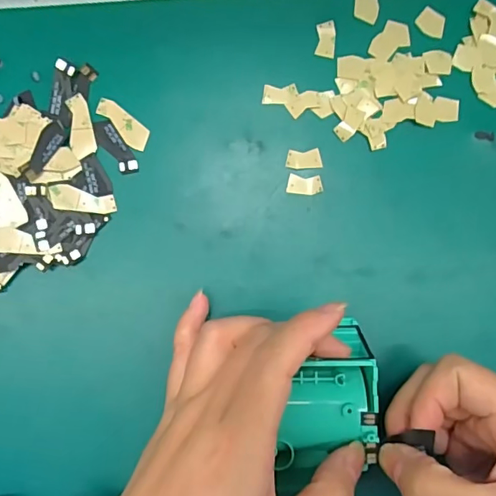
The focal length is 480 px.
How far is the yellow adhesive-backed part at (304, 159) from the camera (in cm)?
27.9
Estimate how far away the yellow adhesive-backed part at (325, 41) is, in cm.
28.5
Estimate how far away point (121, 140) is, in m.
0.277
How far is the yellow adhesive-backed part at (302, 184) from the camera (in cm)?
27.7
